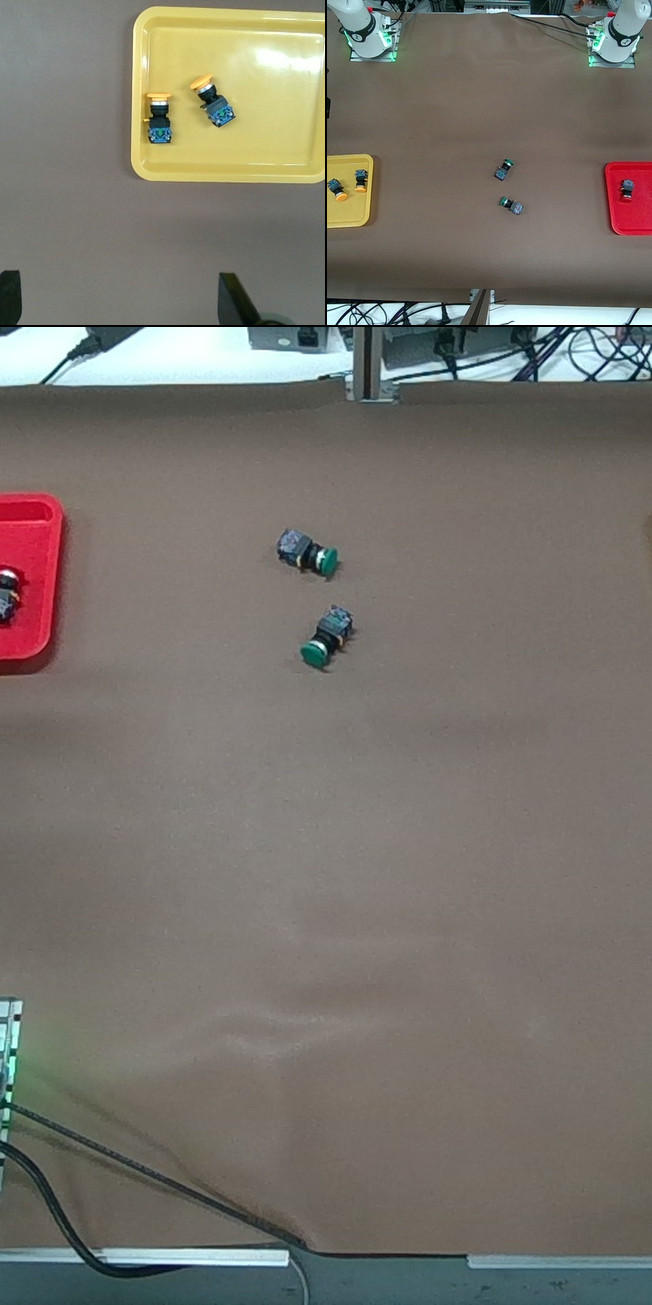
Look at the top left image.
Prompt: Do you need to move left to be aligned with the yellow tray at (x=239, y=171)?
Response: Nope.

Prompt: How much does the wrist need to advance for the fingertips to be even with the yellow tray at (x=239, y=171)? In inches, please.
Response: Approximately 15.6 inches.

